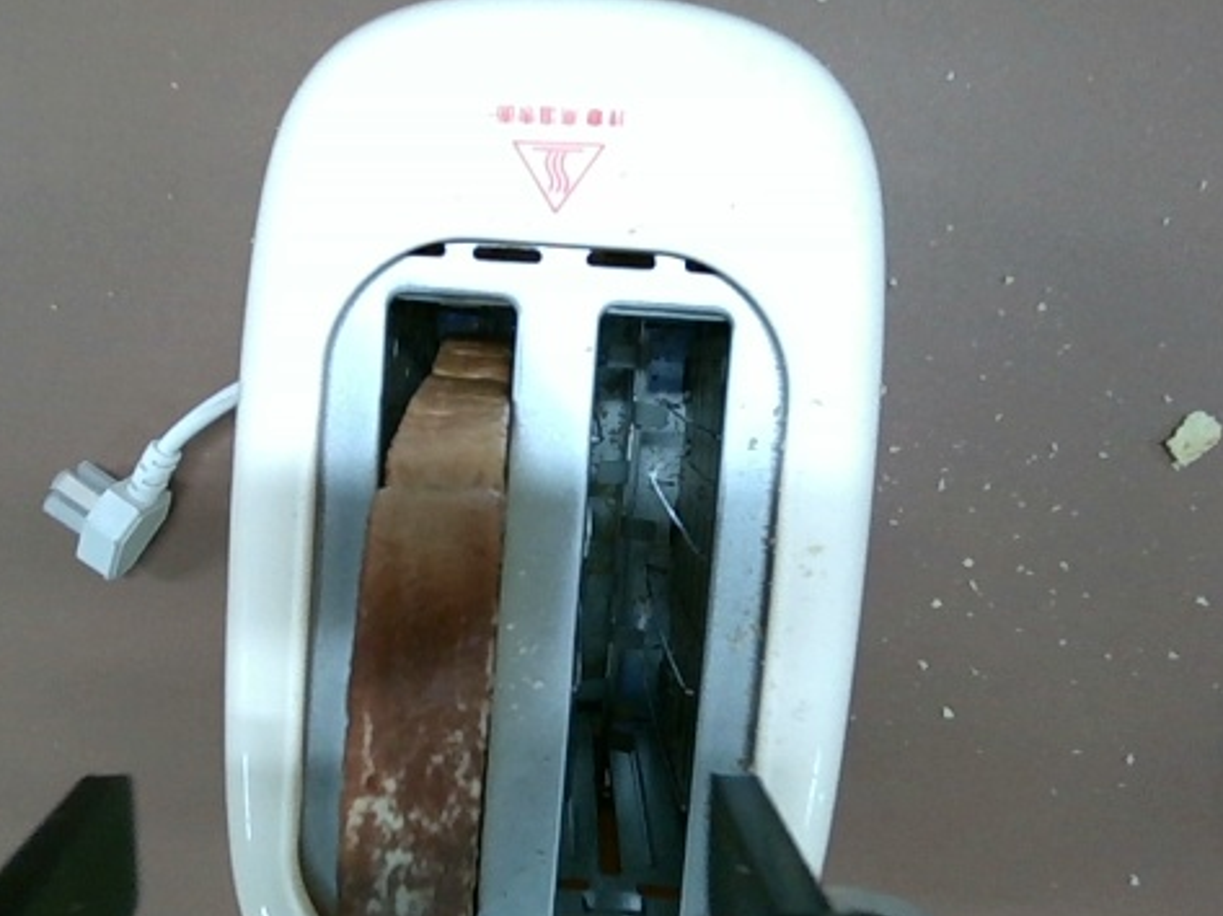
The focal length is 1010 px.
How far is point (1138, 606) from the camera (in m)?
0.345
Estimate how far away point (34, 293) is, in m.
0.365
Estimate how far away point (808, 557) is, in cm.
19.2
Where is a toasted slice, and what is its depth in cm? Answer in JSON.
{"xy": [427, 668], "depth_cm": 12.8}
